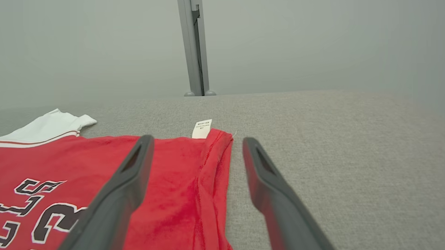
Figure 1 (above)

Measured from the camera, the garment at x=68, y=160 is 10.9 inches away.
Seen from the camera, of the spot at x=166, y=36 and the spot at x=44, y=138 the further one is the spot at x=166, y=36.
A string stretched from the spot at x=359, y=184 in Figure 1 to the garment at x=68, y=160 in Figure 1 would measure 13.7 inches.
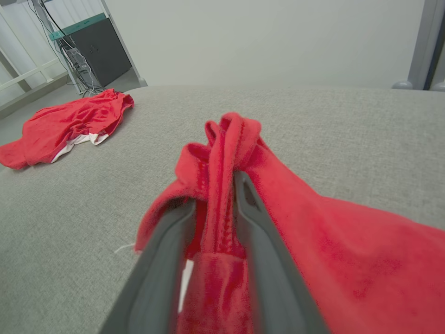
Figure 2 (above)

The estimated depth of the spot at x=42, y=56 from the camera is 98.4 inches.
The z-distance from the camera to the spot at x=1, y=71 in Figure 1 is 29.1 inches.
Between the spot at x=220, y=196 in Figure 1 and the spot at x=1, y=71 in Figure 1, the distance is 39.4 inches.
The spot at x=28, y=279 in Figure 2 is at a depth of 7.6 inches.
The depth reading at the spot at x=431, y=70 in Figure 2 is 17.8 inches.
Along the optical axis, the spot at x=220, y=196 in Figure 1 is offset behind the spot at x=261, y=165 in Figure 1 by 5.0 inches.
